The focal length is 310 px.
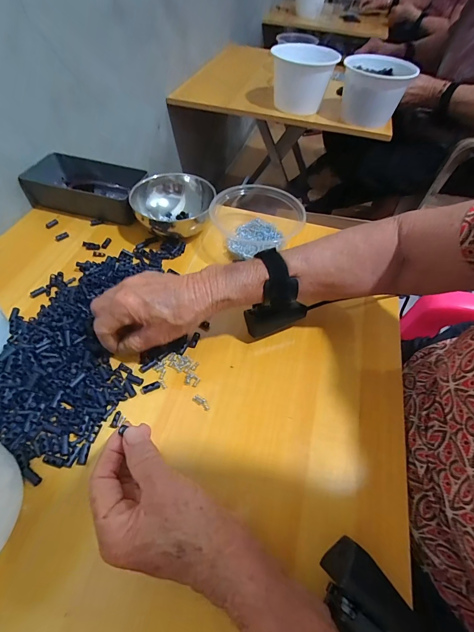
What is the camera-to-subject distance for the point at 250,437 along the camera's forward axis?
31.2 cm

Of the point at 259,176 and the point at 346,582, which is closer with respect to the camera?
the point at 346,582

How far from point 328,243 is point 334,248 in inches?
0.40

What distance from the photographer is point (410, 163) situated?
2.871ft

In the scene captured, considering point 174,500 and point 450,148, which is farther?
point 450,148

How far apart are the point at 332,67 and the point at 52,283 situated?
2.526 ft

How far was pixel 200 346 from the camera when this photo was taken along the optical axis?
37.2 centimetres

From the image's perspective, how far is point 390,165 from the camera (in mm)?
892

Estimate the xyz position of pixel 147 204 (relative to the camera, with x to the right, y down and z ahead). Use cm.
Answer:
(-13.5, -16.8, 46.8)

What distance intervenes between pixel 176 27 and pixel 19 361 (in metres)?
0.956

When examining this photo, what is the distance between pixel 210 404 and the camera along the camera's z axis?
12.91 inches

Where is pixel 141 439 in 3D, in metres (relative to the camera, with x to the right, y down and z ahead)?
(-0.073, 0.095, 0.238)

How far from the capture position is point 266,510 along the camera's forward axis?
0.271 meters

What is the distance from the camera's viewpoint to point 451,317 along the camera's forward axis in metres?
0.459

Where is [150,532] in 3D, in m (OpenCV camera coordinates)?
(-0.055, 0.137, 0.197)

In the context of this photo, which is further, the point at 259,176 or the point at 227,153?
the point at 227,153

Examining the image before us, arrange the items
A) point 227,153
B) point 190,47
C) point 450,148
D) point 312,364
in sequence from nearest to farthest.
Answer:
point 312,364, point 450,148, point 190,47, point 227,153

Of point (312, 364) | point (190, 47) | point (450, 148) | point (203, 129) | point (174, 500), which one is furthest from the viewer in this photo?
point (203, 129)

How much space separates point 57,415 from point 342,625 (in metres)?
0.289

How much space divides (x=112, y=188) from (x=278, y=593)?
1.844ft

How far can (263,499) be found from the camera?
0.910 feet

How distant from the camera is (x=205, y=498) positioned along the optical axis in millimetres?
207

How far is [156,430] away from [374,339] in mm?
282
